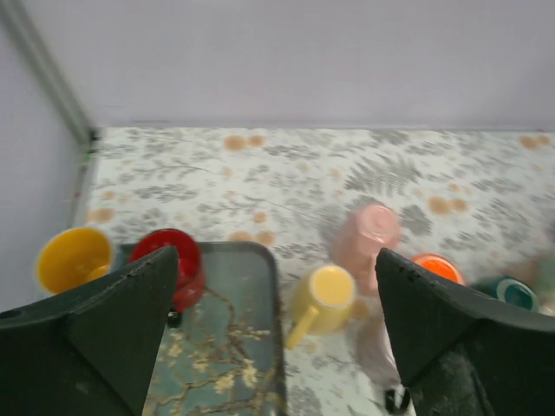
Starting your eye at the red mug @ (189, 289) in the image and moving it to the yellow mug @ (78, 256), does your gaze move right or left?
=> left
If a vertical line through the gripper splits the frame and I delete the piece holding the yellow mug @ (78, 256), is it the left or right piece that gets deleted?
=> left
